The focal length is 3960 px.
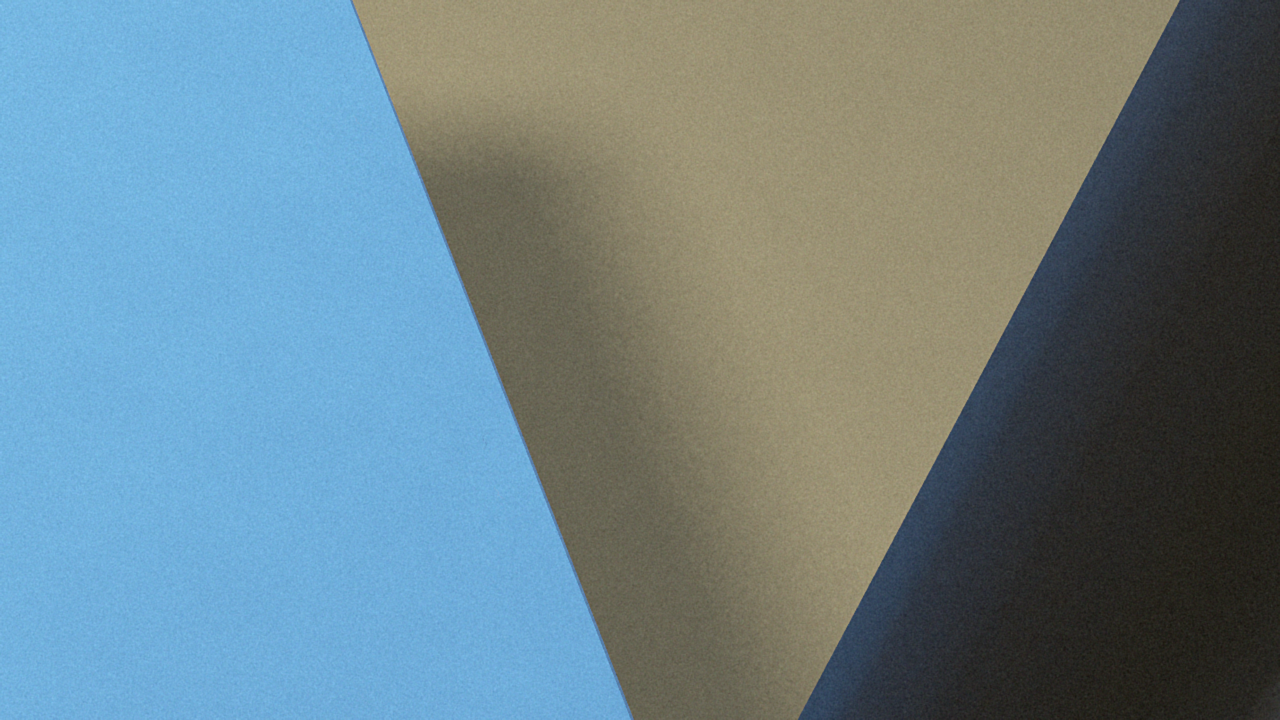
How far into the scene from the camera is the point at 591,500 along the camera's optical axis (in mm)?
2221

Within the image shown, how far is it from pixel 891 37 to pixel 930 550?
6.856 ft

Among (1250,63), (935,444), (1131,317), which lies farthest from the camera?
(935,444)

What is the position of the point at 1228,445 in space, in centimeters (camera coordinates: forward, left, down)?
(49.2, -7.3, 1.1)

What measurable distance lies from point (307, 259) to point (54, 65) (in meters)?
0.121

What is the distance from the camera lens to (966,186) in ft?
8.263

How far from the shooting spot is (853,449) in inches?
90.80

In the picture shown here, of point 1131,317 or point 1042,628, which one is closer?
point 1131,317

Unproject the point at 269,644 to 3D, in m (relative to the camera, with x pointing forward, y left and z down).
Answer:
(1.191, 0.111, 0.086)

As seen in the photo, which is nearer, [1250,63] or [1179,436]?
[1250,63]

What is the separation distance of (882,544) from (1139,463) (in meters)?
1.754

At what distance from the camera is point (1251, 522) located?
0.501 metres

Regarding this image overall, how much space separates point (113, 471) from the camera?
122.9 cm

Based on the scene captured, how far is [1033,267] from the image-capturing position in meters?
2.474

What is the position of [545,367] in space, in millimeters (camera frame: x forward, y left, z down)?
(2294, 55, 4)

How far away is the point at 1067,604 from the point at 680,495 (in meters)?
1.718

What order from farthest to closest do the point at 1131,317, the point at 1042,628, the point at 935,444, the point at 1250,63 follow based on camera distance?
the point at 935,444 > the point at 1042,628 > the point at 1131,317 > the point at 1250,63

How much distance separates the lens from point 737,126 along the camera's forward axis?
250.7 cm

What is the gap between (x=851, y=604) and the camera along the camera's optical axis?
221.0cm

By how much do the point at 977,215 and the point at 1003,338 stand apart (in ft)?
6.495

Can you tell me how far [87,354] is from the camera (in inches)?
49.82

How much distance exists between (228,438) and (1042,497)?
75.7 cm
